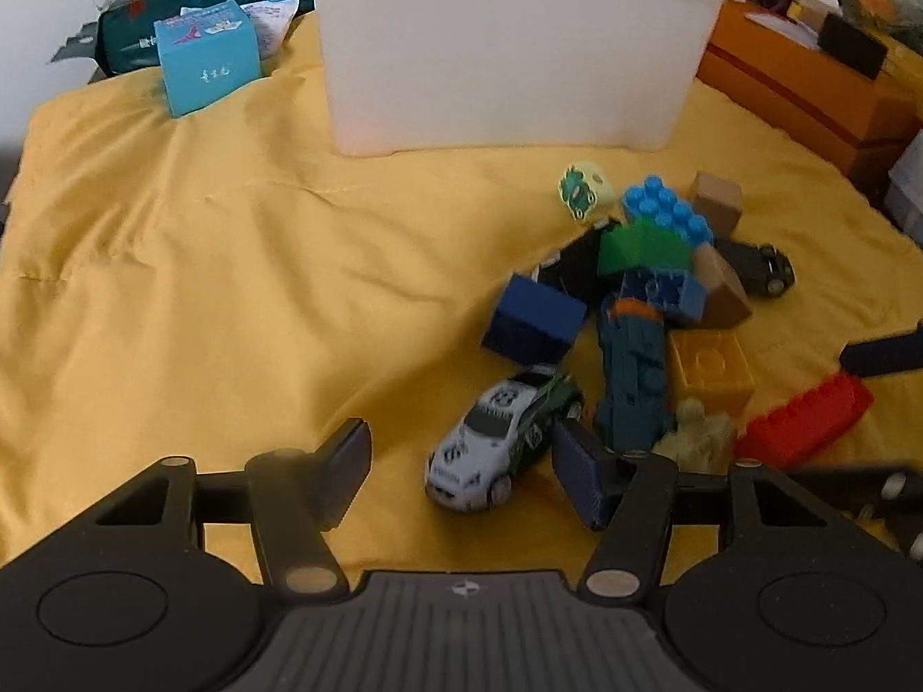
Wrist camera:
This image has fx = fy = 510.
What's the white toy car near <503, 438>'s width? 1.0 inches.
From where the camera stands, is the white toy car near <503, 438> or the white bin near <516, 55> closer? The white toy car.
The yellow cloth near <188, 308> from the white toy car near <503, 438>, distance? 5.7 inches.
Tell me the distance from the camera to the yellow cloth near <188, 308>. 7.9 inches.
